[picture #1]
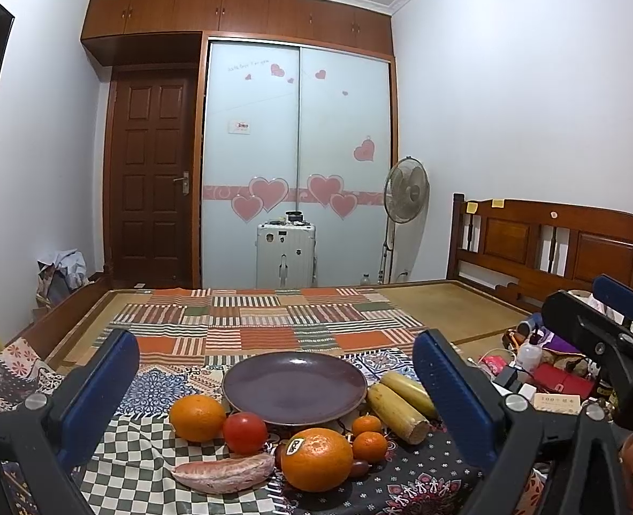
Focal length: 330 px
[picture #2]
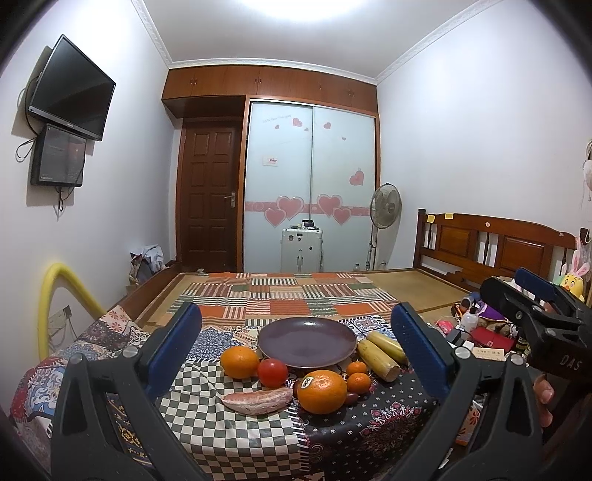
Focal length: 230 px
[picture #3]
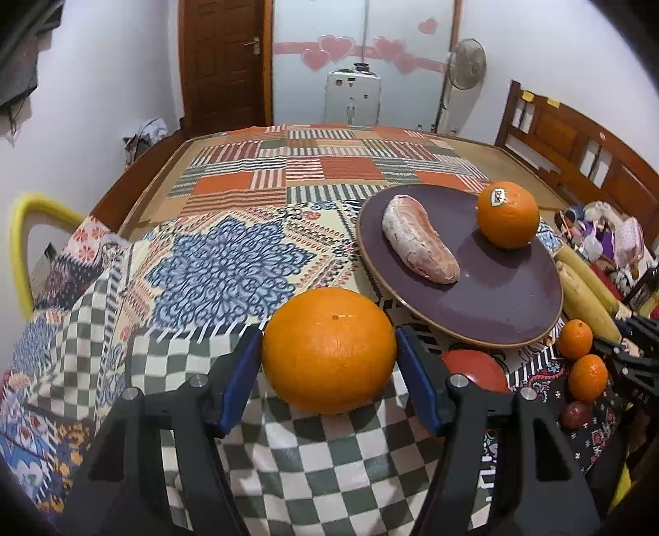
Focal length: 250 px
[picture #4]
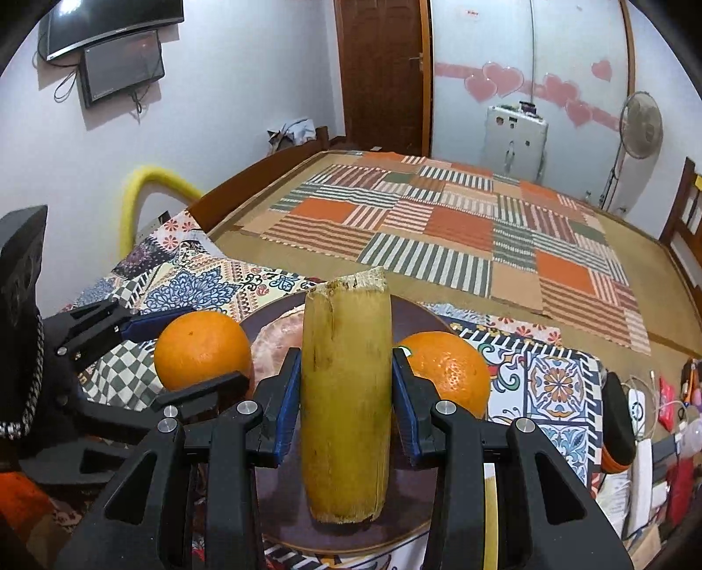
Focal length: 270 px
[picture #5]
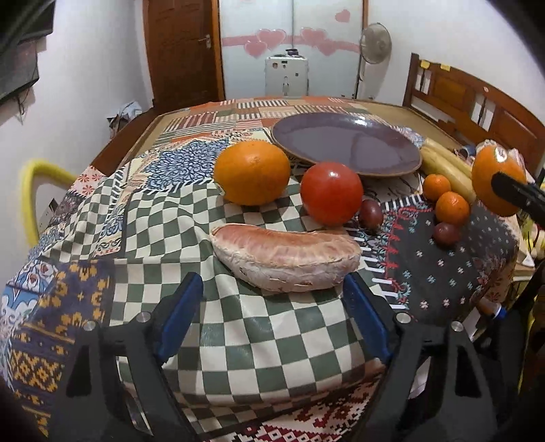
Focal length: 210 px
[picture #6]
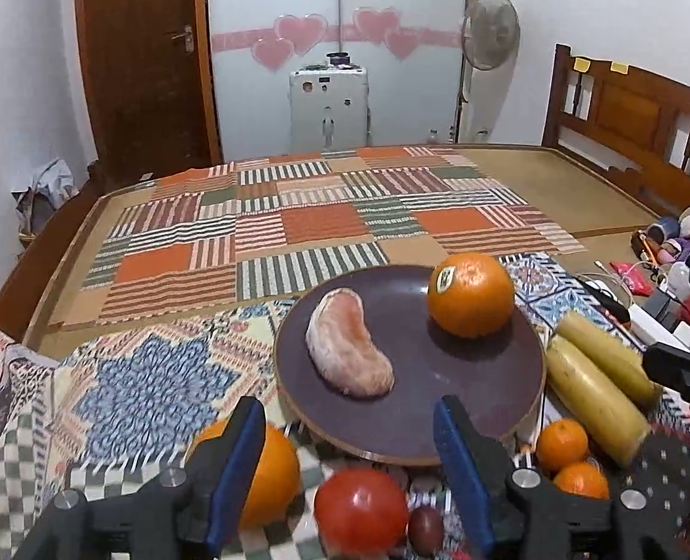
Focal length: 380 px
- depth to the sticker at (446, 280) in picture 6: 0.9ft.
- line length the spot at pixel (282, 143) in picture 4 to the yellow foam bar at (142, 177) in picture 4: 3.3ft.
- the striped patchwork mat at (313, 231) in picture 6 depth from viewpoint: 2.7ft.
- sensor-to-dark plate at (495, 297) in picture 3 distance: 0.5ft.
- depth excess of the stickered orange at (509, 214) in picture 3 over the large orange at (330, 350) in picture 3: 0.3ft.
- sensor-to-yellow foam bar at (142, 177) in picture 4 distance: 3.0ft.
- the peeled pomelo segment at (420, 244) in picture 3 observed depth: 0.5ft.
